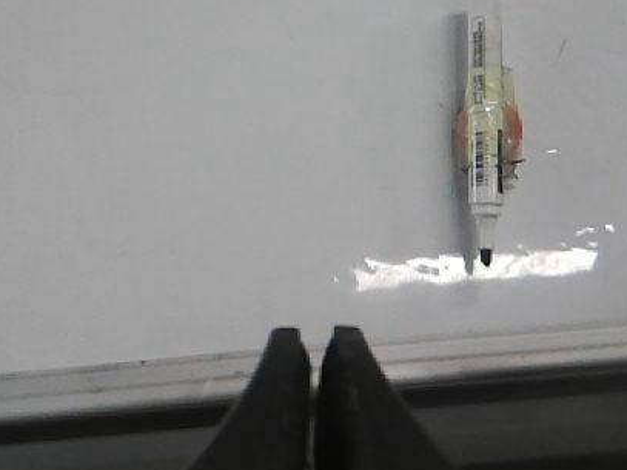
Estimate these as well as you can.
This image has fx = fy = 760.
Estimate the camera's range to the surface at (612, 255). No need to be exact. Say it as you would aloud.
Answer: three hundred forty-two millimetres
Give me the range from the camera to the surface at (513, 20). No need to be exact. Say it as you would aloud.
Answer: three hundred fifty-eight millimetres
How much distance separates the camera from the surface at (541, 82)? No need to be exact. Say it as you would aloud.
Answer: three hundred fifty-four millimetres
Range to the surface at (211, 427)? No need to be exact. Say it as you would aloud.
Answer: three hundred thirty-eight millimetres
